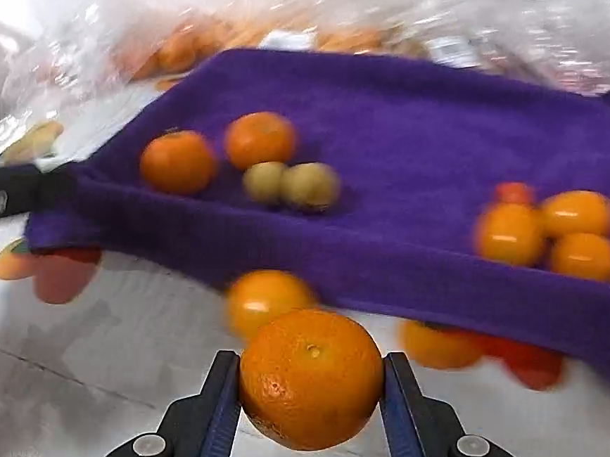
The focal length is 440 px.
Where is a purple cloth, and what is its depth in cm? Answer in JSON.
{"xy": [421, 141], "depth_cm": 28.7}
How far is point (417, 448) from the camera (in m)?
0.078
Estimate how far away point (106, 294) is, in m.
0.210
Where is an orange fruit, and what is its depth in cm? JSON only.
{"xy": [312, 370], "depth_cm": 10.1}
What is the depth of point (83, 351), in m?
0.185
